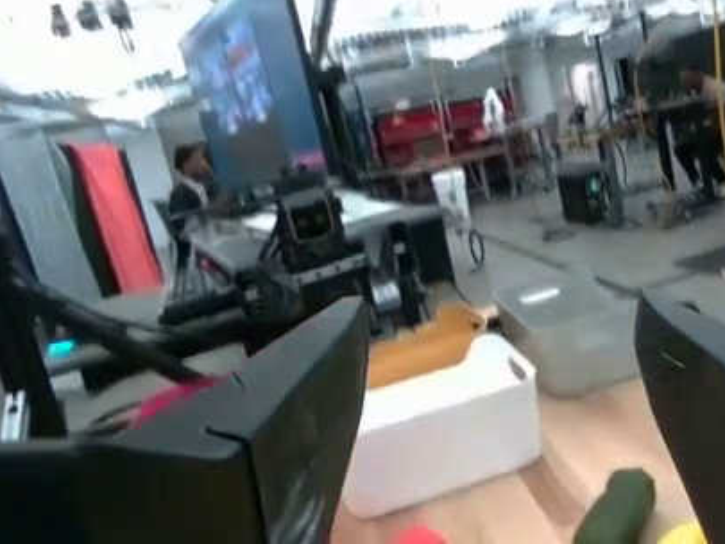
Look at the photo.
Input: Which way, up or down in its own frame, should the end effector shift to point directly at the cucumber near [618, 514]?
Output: Move the gripper down.
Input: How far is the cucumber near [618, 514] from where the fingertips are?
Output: The gap is 344 millimetres.
